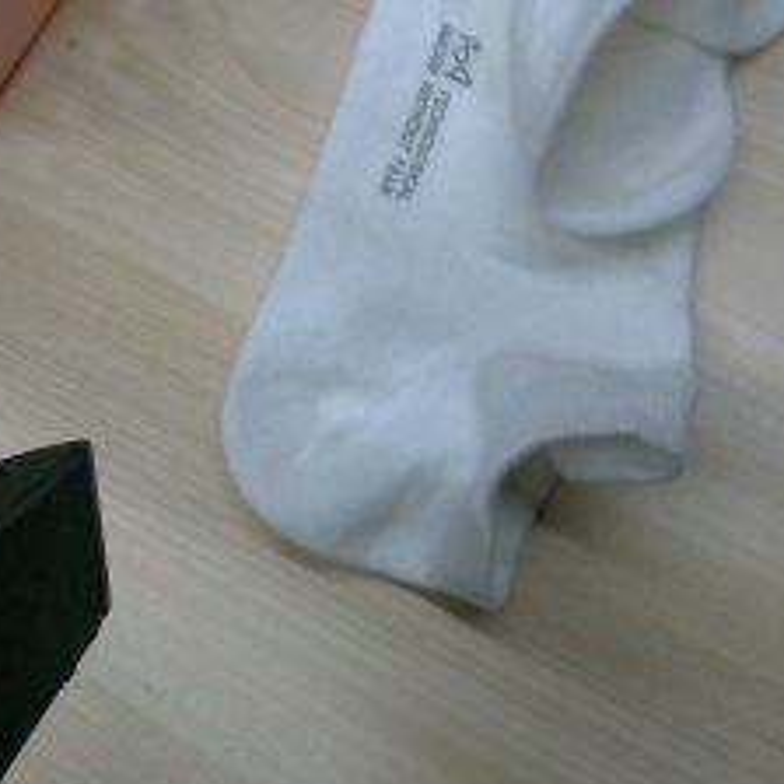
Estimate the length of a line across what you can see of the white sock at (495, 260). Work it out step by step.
Real size ≈ 8.6 cm
Edge pixels: (304, 207), (692, 316)
Size in the image = sqrt((692 - 304)^2 + (316 - 207)^2) = 403 px
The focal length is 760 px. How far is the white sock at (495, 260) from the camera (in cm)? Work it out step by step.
Depth = focal length * real size / size in the image = 760 * 8.6 / 403 = 16.2 cm
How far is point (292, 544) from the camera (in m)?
0.155
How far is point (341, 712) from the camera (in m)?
0.148
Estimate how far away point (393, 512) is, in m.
0.150
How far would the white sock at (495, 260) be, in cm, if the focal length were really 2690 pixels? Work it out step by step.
Depth = focal length * real size / size in the image = 2690 * 8.6 / 403 = 57.4 cm
